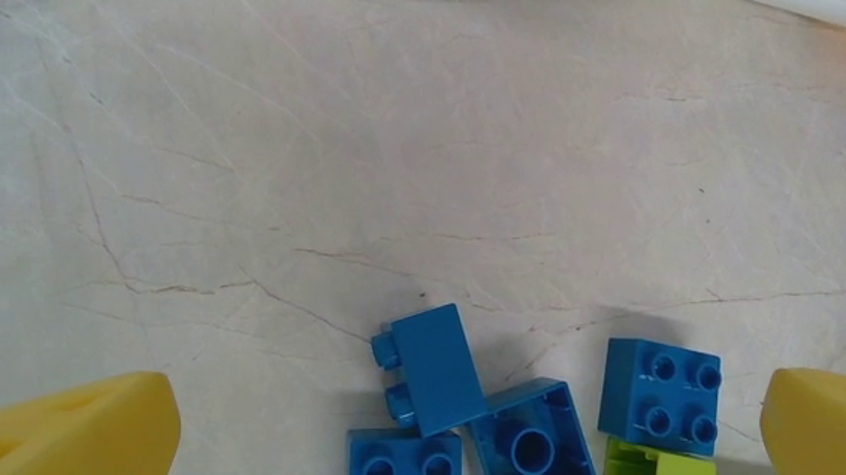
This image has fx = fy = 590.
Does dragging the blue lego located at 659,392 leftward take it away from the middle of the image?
no
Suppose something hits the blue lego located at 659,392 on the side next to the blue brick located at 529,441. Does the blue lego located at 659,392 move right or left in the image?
right
